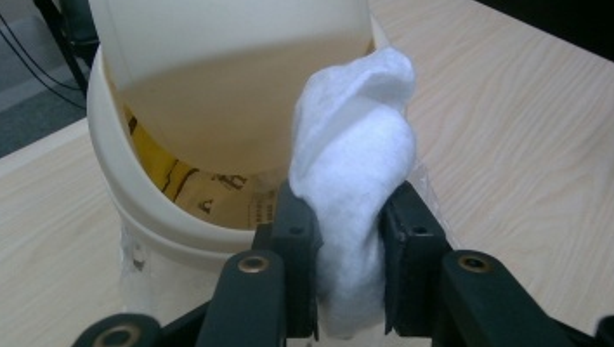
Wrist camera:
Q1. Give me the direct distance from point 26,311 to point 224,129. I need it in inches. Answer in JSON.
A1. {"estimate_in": 8}

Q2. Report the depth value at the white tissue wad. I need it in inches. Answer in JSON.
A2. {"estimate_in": 3}

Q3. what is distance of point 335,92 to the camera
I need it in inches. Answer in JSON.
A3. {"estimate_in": 4}

